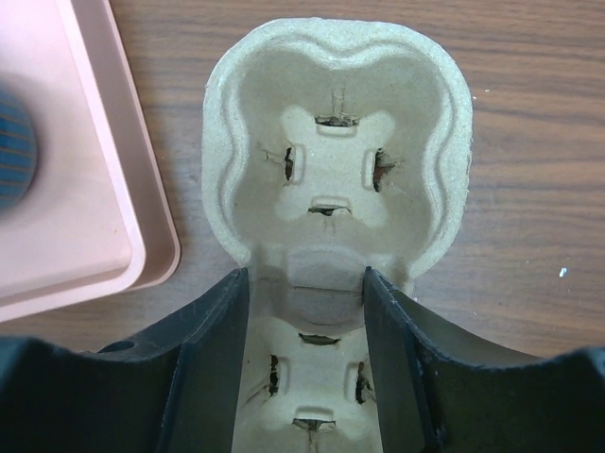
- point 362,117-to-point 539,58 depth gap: 5 centimetres
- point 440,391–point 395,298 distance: 5 centimetres
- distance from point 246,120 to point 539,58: 19 centimetres
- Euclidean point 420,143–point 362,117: 3 centimetres
